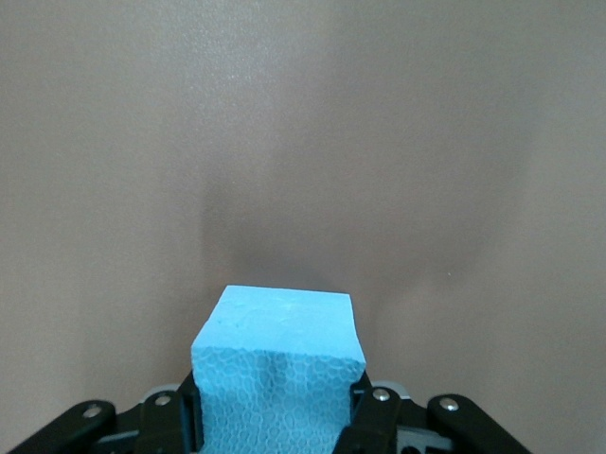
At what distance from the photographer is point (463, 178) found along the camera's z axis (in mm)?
169

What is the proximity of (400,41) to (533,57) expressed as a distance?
0.059 meters

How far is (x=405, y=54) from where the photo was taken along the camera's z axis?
15.9 centimetres

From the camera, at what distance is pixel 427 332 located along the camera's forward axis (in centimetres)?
18.2

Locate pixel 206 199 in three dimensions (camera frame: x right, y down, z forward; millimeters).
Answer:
(-46, -14, 170)

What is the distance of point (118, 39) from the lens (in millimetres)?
158

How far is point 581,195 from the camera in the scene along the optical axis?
17.0 cm

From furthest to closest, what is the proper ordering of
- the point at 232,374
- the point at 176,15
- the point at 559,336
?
the point at 559,336
the point at 176,15
the point at 232,374

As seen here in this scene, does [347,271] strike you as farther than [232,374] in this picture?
Yes

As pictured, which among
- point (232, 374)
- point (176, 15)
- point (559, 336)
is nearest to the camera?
point (232, 374)

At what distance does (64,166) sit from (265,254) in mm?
101

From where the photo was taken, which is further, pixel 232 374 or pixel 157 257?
pixel 157 257

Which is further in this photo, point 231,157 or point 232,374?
point 231,157

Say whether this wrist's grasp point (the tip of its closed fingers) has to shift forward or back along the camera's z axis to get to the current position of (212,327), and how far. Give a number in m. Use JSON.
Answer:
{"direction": "back", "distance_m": 0.033}

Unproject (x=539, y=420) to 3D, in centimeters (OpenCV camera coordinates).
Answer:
(12.3, 10.1, 19.1)

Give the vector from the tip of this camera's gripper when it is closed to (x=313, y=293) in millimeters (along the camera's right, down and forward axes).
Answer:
(15, -29, 8)

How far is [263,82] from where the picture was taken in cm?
16.1

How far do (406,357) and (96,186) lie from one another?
0.172 metres

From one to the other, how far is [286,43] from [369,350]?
0.150 metres

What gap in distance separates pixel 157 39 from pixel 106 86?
0.102 ft

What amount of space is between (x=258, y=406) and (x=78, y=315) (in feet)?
0.372

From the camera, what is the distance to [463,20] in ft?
0.514

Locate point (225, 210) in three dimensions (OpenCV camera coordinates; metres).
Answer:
(-0.037, -0.008, 0.171)

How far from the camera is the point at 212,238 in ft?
0.569

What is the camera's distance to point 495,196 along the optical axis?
170mm

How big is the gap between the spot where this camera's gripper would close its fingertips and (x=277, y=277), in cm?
3.8

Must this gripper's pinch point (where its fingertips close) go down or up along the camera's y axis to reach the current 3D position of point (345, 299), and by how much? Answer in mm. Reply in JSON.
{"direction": "up", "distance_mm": 27}
